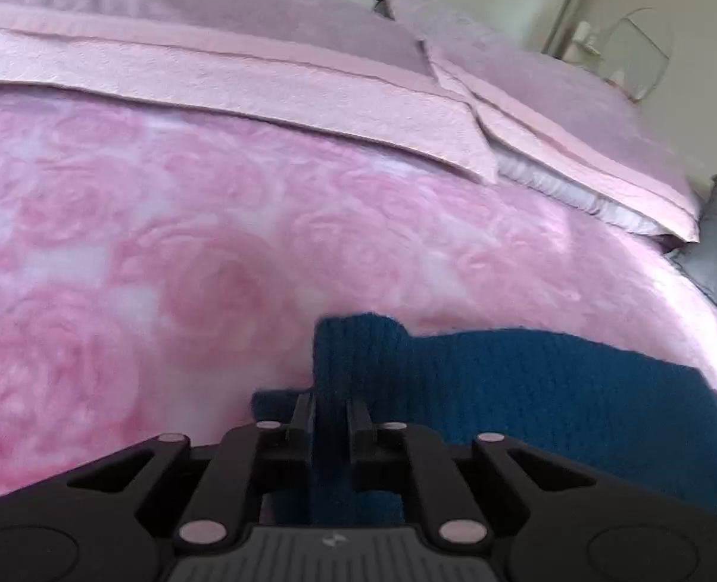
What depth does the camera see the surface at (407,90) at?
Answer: Roughly 48.7 centimetres.
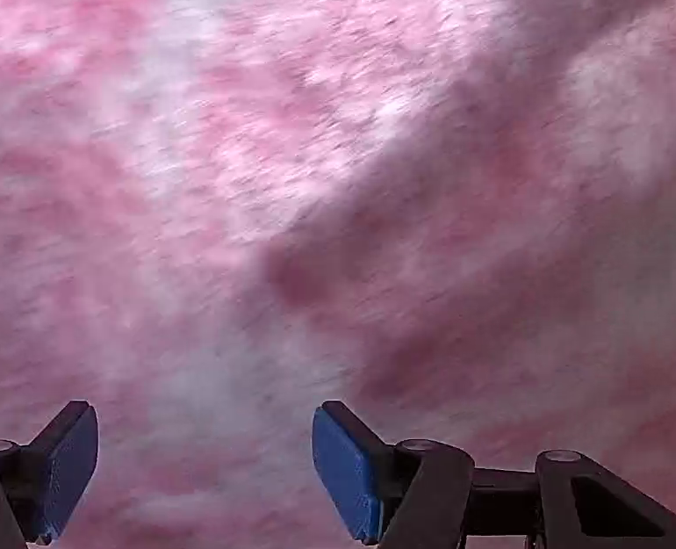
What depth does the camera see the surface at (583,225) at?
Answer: Roughly 17.4 centimetres.
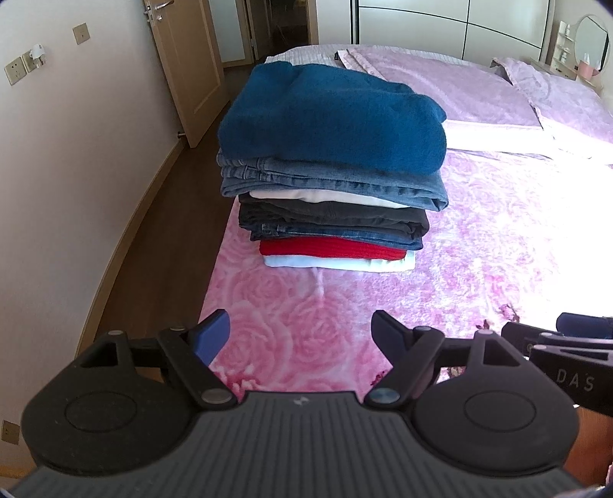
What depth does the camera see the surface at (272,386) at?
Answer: Roughly 36.4 centimetres.
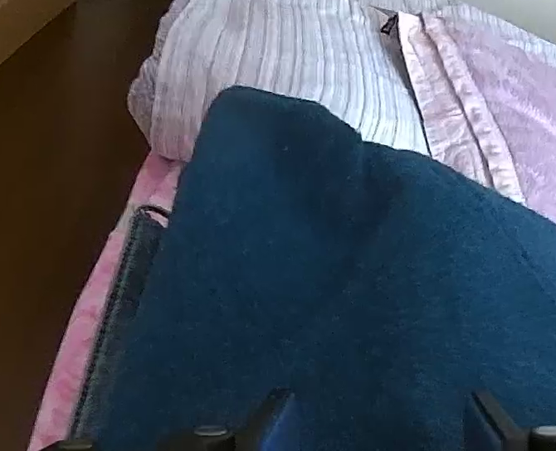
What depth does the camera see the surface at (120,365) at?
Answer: Roughly 17.3 centimetres.
